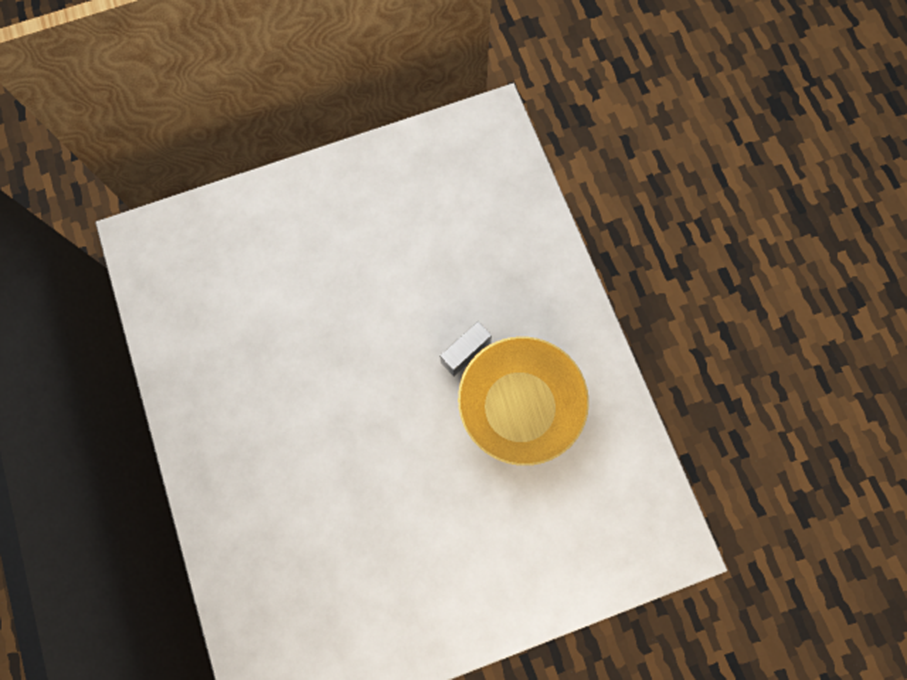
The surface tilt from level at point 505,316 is 0 deg.
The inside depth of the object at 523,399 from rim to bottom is 0.06 m.
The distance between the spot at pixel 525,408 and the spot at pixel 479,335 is 0.12 m.
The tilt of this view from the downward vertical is 15 deg.
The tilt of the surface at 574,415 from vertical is 29 deg.
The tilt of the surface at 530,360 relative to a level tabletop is 57 deg.
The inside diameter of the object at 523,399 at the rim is 0.17 m.
